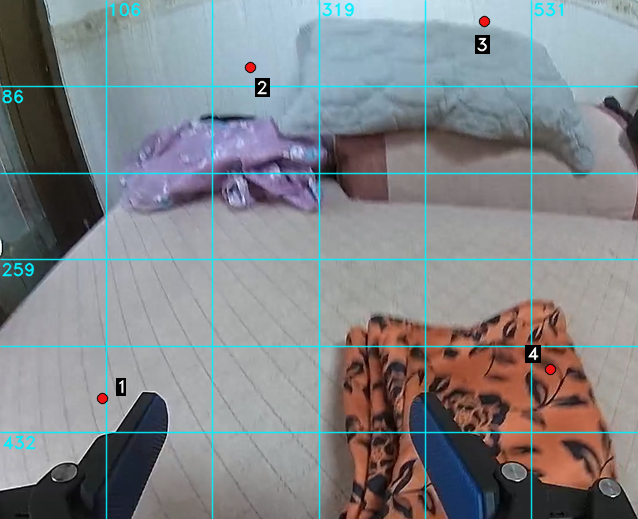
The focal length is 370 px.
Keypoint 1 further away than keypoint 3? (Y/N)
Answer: N
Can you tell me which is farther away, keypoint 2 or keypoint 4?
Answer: keypoint 2
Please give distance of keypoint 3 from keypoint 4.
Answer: 88.1 centimeters
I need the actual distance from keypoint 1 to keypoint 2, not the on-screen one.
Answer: 89.2 centimeters
